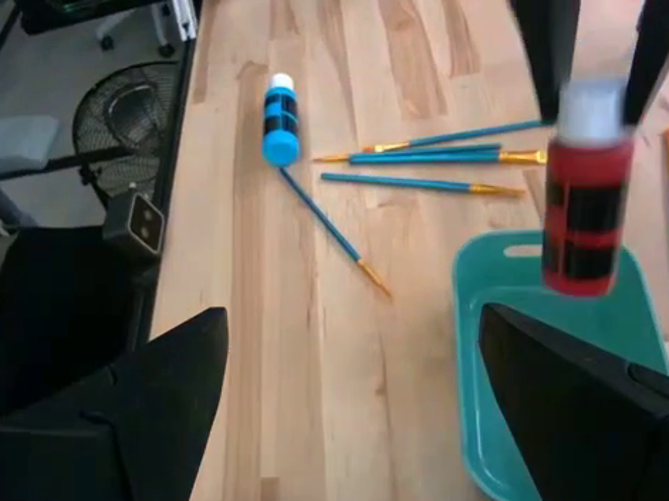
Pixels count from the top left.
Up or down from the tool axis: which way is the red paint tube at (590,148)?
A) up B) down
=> A) up
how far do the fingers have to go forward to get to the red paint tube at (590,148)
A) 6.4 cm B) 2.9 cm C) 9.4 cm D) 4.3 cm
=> C) 9.4 cm
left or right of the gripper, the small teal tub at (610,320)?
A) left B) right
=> B) right
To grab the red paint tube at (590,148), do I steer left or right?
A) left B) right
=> B) right
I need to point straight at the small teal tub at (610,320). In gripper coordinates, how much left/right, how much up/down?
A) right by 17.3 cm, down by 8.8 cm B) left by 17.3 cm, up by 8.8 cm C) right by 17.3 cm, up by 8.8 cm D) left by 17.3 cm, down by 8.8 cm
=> A) right by 17.3 cm, down by 8.8 cm
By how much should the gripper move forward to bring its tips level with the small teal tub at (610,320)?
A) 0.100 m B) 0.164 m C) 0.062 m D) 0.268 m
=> B) 0.164 m
